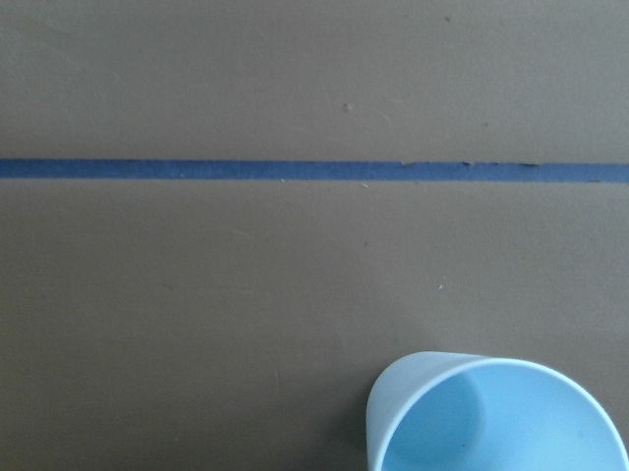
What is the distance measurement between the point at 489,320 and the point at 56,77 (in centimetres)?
24.6

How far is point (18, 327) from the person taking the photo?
215 millimetres

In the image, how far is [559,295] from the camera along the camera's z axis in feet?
0.731

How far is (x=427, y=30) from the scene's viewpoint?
23.5 cm

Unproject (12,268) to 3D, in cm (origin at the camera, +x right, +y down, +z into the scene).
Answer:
(-14.5, 1.4, 21.8)

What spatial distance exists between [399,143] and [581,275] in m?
0.110

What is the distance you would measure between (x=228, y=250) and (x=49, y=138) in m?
0.105

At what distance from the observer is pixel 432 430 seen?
21.1 centimetres

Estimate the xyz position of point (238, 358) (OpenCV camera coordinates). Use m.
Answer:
(-0.036, 0.057, 0.216)

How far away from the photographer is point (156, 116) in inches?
8.97

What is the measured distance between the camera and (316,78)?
0.759 ft

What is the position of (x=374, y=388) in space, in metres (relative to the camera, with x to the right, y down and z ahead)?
(0.027, 0.069, 0.209)

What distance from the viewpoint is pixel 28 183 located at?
22.3 cm

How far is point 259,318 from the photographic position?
219mm

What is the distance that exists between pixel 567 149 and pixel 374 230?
10.6 cm

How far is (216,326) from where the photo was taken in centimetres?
21.8

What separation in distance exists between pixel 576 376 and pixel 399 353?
8.6 centimetres
